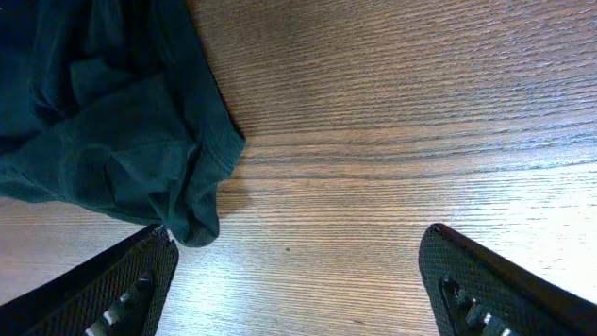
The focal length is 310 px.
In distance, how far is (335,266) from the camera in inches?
7.85

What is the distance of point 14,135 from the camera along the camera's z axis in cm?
24.3

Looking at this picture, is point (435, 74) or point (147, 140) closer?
point (435, 74)

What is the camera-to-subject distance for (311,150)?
18.1 cm

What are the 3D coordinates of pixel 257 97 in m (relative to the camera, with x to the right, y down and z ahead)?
(-0.025, -0.042, 0.182)

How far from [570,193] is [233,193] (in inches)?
7.30

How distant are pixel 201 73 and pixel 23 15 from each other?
0.471 ft

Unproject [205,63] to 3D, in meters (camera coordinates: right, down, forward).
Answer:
(-0.055, -0.061, 0.179)

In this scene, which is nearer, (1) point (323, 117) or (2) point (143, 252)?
(2) point (143, 252)

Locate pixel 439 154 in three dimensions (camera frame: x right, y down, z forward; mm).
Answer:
(74, -7, 161)

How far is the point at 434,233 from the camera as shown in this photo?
89 mm

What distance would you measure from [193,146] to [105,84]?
0.219 ft

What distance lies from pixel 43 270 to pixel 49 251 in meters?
0.03

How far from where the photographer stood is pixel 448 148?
15.9 centimetres

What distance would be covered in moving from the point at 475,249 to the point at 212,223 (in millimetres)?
149

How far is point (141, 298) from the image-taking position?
83 mm

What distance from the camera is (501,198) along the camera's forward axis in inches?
6.20

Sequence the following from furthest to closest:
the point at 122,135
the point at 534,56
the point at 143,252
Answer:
the point at 122,135, the point at 534,56, the point at 143,252

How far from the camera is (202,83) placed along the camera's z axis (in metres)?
0.18

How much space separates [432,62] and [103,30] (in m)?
0.19

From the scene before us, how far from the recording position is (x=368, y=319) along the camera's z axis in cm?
20.3

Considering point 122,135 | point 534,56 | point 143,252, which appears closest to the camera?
point 143,252
